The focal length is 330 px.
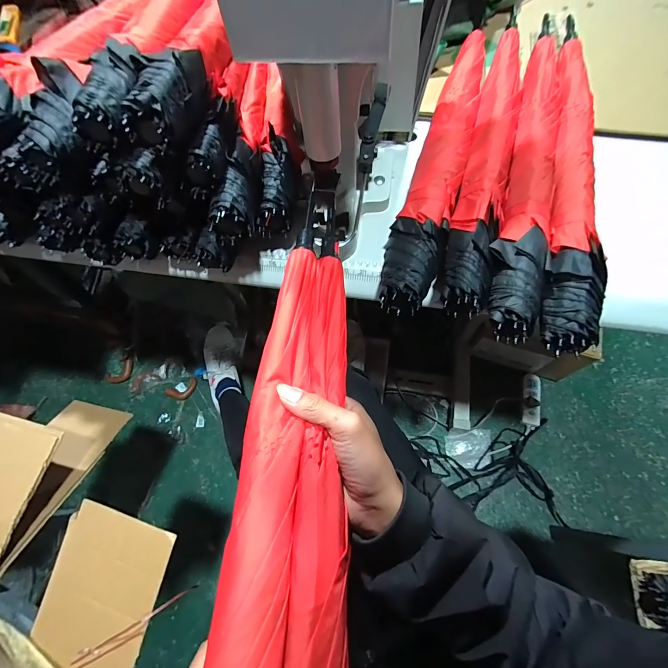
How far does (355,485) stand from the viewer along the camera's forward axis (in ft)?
0.843

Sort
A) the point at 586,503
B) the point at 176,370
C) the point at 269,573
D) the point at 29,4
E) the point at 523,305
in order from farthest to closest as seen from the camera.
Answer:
the point at 176,370 > the point at 586,503 > the point at 29,4 > the point at 523,305 > the point at 269,573

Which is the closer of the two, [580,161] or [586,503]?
[580,161]

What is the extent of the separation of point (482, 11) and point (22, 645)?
1.232 meters

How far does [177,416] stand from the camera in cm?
108.0

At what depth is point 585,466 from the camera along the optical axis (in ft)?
3.141

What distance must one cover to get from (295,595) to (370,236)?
15.64 inches

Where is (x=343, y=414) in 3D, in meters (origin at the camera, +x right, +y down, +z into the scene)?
(0.008, 0.066, 0.269)

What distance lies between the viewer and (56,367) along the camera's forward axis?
1.441 meters

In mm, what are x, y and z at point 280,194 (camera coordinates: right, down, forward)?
(-65, -167, 392)

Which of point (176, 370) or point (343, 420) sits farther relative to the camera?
point (176, 370)

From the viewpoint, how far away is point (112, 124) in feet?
0.993

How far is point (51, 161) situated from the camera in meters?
0.331

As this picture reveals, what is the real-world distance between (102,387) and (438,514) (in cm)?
122.0

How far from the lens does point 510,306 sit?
0.345 m

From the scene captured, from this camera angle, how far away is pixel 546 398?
1.031 metres

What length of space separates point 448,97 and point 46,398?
4.613ft

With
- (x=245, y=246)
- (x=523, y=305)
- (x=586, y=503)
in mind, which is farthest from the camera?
(x=586, y=503)

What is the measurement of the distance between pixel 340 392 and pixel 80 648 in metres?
0.506

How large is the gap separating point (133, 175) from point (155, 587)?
0.504m

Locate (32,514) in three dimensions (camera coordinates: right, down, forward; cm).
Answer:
(-48.5, 29.1, 52.7)

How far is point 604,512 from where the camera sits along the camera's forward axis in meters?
0.899

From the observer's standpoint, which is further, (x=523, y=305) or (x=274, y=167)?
(x=274, y=167)
